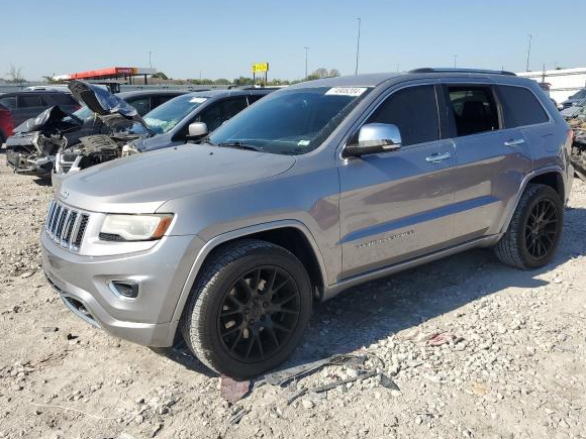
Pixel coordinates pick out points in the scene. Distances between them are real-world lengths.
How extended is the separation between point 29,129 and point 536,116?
7.94m

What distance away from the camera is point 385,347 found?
346 centimetres

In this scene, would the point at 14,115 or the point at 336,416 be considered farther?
the point at 14,115

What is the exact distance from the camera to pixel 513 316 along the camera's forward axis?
152 inches

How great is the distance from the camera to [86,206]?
2.95 metres

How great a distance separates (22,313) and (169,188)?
210 centimetres

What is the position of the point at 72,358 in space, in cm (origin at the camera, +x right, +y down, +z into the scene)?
(-148, 94, 343)

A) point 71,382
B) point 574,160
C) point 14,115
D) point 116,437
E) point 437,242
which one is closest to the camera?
point 116,437

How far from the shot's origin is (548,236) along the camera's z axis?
4892 mm

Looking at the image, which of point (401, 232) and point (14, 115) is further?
point (14, 115)

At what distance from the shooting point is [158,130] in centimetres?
722

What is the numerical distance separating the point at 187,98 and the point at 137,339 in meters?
5.67

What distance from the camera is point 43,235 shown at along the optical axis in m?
3.40

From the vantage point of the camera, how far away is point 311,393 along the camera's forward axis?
9.75 ft

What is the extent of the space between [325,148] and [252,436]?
5.88 ft

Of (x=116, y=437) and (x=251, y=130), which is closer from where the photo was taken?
(x=116, y=437)

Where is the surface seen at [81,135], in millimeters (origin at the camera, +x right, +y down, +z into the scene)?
(-3490, -1384, 8406)

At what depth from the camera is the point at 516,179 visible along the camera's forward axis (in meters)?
4.45

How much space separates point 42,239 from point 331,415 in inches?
85.2

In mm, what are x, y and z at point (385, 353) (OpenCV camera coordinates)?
(620, 900, 3380)

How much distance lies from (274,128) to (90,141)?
4585 millimetres

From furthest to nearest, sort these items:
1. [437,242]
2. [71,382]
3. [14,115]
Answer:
[14,115] > [437,242] > [71,382]

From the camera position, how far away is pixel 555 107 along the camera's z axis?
4990 millimetres
